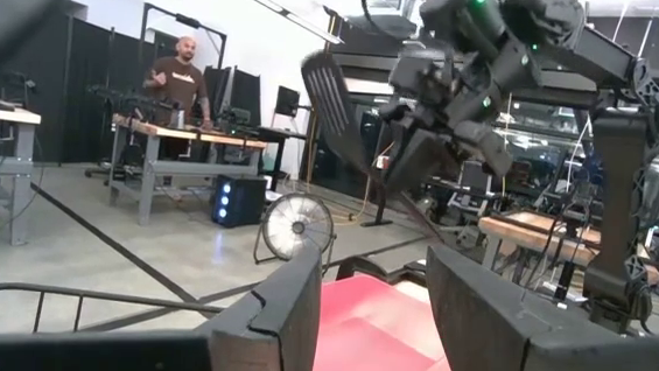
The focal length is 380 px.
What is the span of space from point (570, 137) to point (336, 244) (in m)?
3.205

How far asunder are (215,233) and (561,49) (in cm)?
337.3

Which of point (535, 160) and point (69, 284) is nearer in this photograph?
point (69, 284)

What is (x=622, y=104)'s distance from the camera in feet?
1.699

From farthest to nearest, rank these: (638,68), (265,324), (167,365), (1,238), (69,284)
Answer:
(1,238), (69,284), (638,68), (265,324), (167,365)

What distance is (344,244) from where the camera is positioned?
3.936 meters

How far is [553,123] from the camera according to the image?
15.300 ft

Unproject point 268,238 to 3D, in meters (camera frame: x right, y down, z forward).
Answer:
(-0.483, 0.426, 3.042)

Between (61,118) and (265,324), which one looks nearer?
(265,324)

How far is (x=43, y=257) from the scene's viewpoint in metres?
2.365

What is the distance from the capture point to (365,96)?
563.4 centimetres

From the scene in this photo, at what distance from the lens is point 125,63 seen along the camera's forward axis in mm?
4232

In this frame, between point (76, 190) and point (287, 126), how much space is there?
2.401 metres

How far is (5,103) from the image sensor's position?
7.680 ft

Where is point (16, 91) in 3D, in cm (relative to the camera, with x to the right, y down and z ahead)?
(-207.2, -62.2, 258.8)

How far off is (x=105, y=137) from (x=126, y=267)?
270.6cm

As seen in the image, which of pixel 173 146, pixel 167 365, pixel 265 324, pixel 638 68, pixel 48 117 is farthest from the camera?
pixel 48 117

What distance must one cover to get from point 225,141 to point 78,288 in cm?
181.9

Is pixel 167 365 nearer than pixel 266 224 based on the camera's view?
Yes

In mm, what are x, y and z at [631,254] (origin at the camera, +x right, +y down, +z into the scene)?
(480, 110, 572)

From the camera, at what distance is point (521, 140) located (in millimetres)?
4849

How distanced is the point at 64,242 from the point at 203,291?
1.094 m

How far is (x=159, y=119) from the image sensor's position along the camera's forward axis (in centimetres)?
341.1
